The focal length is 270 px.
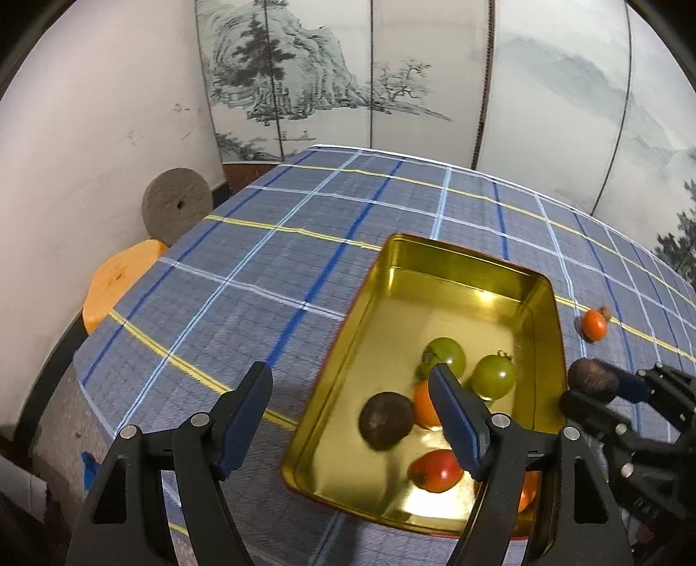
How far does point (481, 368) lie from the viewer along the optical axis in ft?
0.587

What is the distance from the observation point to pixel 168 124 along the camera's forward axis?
99.6cm

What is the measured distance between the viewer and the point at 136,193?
1000mm

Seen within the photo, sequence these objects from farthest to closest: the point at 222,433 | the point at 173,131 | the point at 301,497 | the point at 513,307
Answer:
the point at 173,131
the point at 513,307
the point at 301,497
the point at 222,433

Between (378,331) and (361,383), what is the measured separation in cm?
5.2

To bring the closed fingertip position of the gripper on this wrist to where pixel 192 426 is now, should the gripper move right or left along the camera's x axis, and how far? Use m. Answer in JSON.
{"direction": "left", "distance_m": 0.049}

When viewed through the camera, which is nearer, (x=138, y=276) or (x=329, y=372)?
(x=329, y=372)

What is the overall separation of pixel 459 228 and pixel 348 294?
0.198 m

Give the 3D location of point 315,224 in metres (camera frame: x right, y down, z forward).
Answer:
(-0.044, -0.096, 0.351)

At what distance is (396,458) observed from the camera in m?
0.163

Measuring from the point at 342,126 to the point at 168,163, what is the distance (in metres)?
0.983

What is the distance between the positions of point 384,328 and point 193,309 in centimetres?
20.2

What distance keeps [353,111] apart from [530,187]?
77.5 centimetres

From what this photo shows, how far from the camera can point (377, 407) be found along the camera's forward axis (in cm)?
16.7

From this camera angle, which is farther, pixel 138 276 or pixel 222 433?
pixel 138 276

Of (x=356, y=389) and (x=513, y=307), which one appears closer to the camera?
(x=356, y=389)

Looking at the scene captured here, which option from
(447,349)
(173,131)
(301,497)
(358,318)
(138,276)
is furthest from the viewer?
(173,131)

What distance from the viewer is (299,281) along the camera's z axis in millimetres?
280

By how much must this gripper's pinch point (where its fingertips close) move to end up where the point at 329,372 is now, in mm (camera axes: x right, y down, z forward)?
(-13, 17, 44)

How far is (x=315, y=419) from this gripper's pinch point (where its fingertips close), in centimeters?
7.1

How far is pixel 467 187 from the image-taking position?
17.25 inches

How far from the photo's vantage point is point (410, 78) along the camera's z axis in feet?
2.332

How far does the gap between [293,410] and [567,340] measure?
28.6cm

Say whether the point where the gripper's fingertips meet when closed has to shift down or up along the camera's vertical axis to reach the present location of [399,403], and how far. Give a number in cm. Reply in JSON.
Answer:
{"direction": "down", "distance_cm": 3.7}

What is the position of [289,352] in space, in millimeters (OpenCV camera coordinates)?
(-51, 49, 225)

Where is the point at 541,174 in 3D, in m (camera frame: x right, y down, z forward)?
(0.645, -0.403, 0.655)

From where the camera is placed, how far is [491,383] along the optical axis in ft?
0.558
